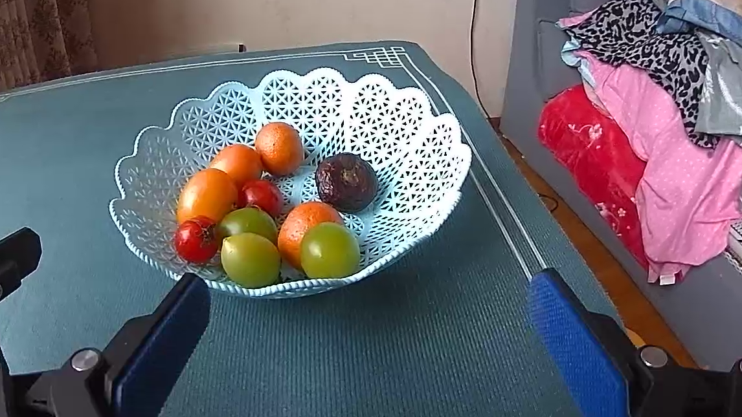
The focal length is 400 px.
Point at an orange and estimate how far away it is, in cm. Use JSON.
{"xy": [281, 150], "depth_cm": 27.4}
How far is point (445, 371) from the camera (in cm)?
17.4
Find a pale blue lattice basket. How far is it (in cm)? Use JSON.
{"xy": [417, 152], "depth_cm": 27.3}
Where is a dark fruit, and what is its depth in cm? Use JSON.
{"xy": [346, 181], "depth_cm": 25.0}
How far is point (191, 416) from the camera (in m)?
0.146
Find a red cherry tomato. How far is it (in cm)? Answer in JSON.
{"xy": [198, 240], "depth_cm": 19.2}
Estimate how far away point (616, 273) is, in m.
1.108
